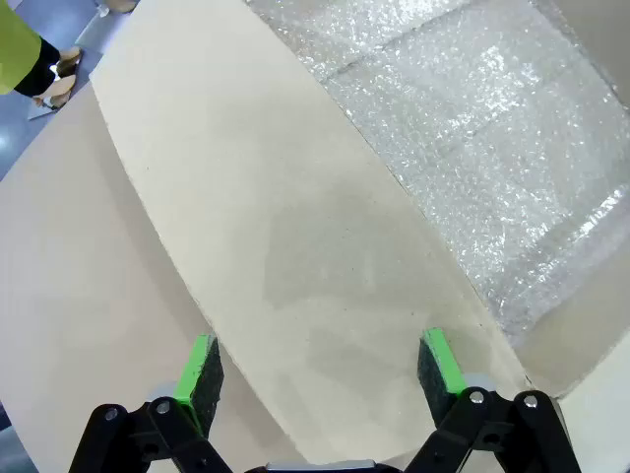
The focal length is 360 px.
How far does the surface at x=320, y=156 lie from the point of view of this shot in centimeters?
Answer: 15.2
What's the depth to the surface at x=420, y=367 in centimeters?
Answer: 13.6
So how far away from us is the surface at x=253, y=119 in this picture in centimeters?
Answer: 16.2
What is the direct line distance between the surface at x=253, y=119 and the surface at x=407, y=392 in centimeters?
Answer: 14.4
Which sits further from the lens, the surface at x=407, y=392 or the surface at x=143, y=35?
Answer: surface at x=143, y=35
